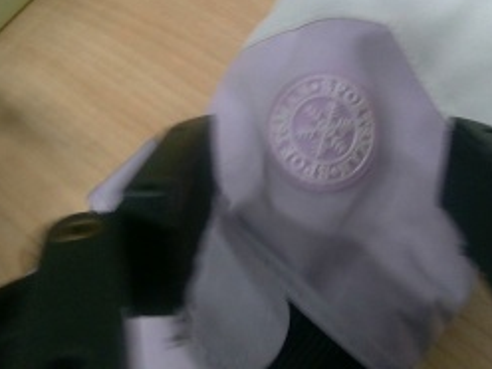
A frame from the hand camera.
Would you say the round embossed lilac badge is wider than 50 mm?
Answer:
No.
